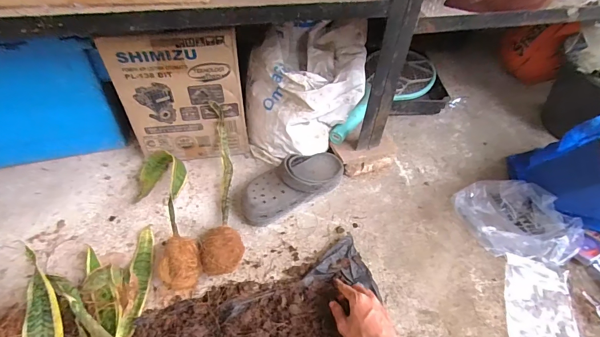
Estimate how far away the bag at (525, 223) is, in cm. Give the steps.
Edge pixels: (454, 209), (583, 230)
Real size across the line of sight ~ 26.1 cm
Size in pixels = sqrt((583 - 454)**2 + (230 - 209)**2) = 131 px
Focal length ~ 350 px
Distance = focal length * real size / size in pixels = 350 * 26.1 / 131 = 69.7 cm
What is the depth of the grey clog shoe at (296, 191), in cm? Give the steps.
Edge pixels: (242, 214), (340, 160)
Real size across the line of sight ~ 23.4 cm
Size in pixels = sqrt((340 - 242)**2 + (214 - 160)**2) = 112 px
Distance = focal length * real size / size in pixels = 350 * 23.4 / 112 = 73.1 cm
